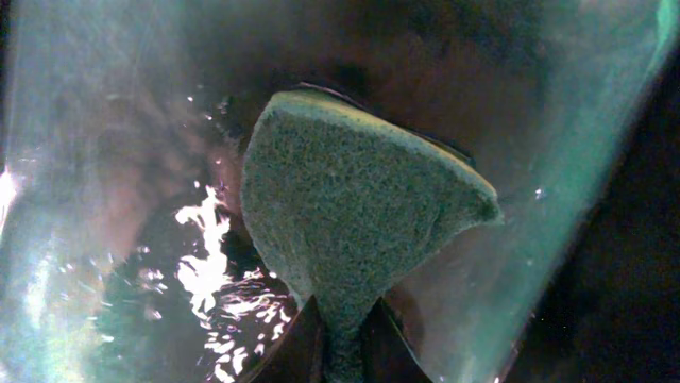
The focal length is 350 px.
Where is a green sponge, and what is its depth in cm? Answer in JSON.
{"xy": [359, 197], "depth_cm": 8.3}
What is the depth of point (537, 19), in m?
0.098
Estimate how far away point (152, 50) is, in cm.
9.1
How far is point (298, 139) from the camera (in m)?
0.083
